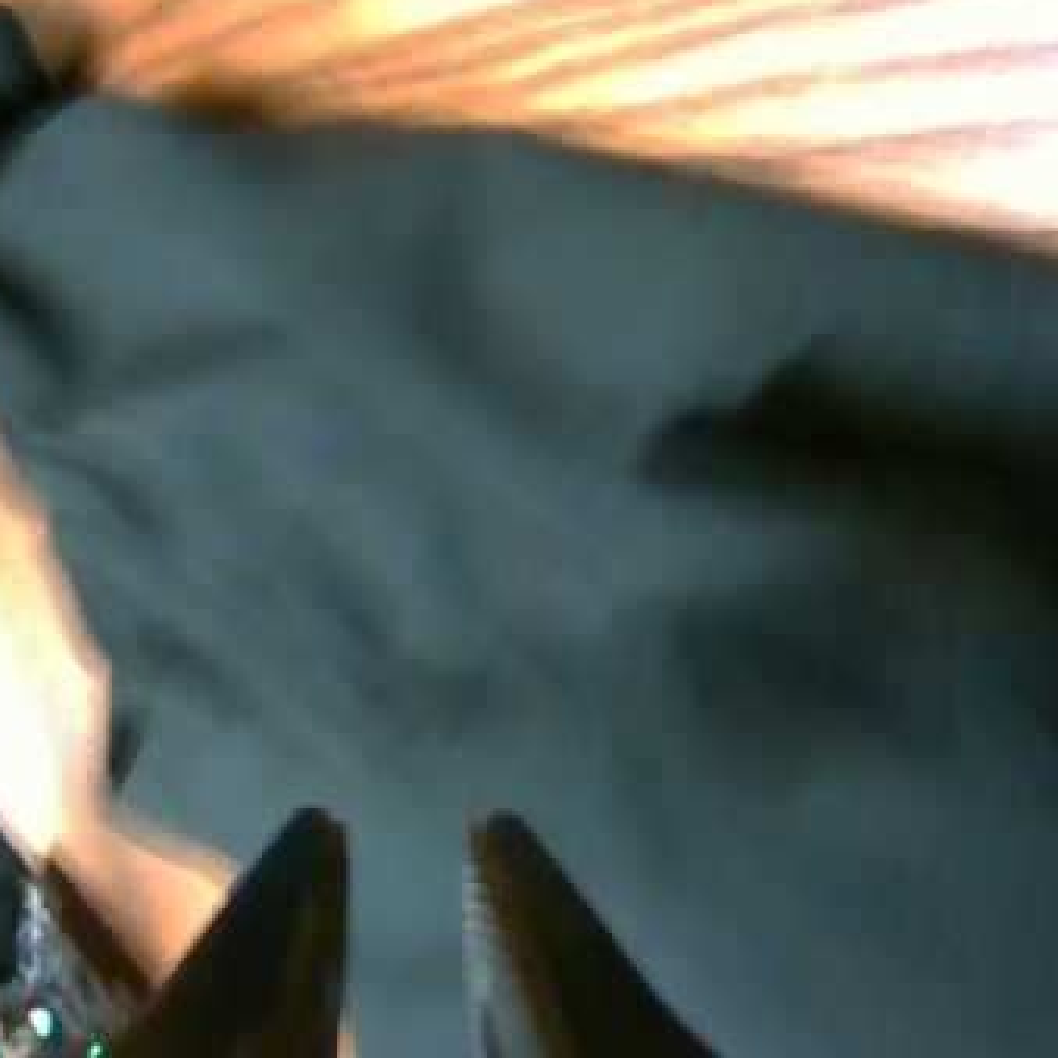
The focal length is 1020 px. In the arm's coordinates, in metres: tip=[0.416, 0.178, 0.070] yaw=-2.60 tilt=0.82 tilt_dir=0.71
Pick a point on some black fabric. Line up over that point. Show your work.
Black fabric: at (678, 513)
Spot straight below the gripper: (758, 585)
Error right in the picture ≈ -0.014 m
Error up in the picture ≈ 0.005 m
Picture right, in the arm's axes = (cos(yaw), sin(yaw)) = (cos(-2.60), sin(-2.60)) = (-0.857, -0.516)
Picture up, in the arm's axes = (-sin(yaw), cos(yaw)) = (0.516, -0.857)
Move = error right × picture right + error up × picture up = -0.014 × (-0.857, -0.516) + 0.005 × (0.516, -0.857) = (0.015, 0.003) m
New position = tip + move = (0.416, 0.178) + (0.015, 0.003) = (0.431, 0.181) m
Length of the move = √(0.015² + 0.003²) = 0.015 m
Lined up before moving (within 0.02 m)? 0.015 < 0.02, so yes
